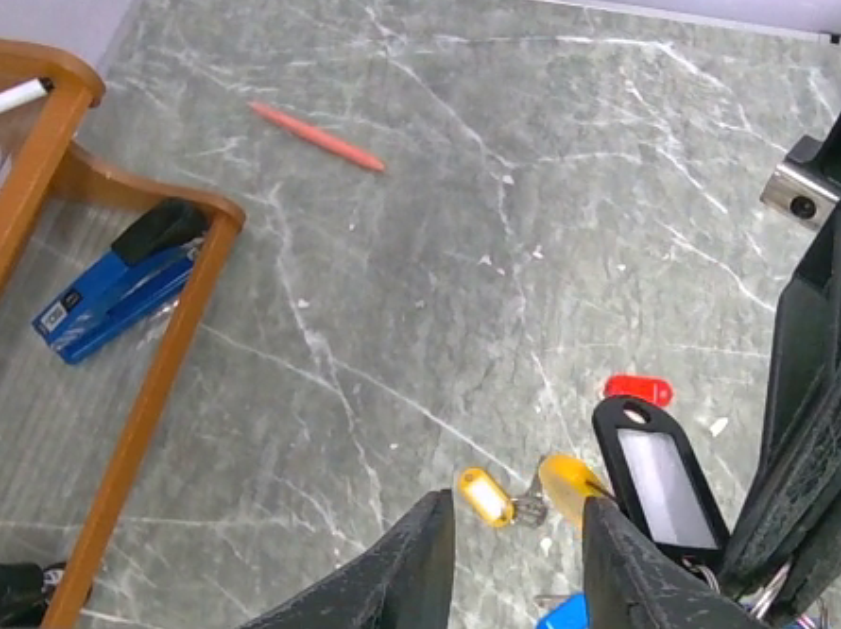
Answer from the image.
the blue stapler at column 110, row 301 max extent	15.2 centimetres.
the blue stapler at column 110, row 301_width	5.7 centimetres.
3D dist the black-tagged key at column 660, row 493 to the blue stapler at column 110, row 301	53.7 centimetres.
closer: the black-tagged key at column 660, row 493 or the blue stapler at column 110, row 301	The black-tagged key.
